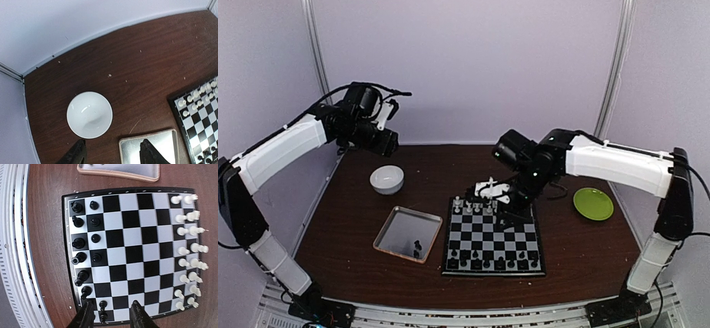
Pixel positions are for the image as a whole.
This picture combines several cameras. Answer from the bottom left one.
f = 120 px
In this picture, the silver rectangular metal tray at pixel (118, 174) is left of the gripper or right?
Right
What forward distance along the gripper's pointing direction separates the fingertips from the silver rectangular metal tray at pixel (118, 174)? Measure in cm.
18.8 cm
